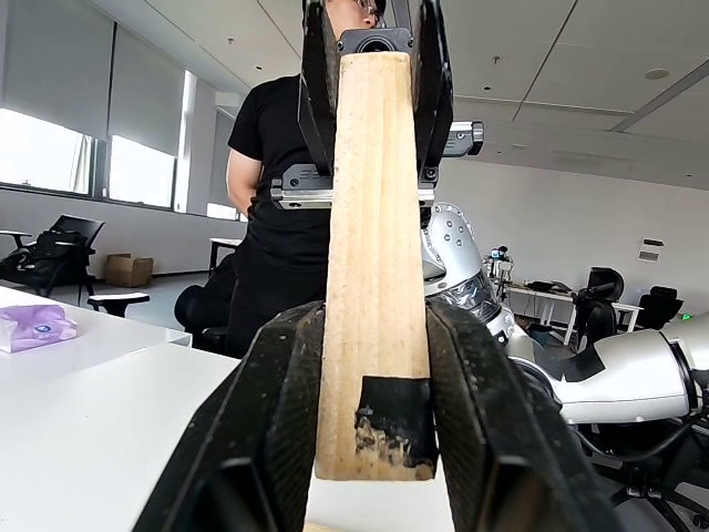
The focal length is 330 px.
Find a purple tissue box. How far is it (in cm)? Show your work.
Position in the image: (33, 326)
Opposite edges: (37, 305), (39, 346)
Size in pixels = sqrt((39 - 37)**2 + (346 - 305)**2) = 41 px
Real size ~ 8.4 cm
Distance from the camera = focal length * real size / size in pixels = 330 * 8.4 / 41 = 67.6 cm
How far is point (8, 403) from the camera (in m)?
0.464
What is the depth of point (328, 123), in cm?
13.5
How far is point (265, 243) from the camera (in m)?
0.893
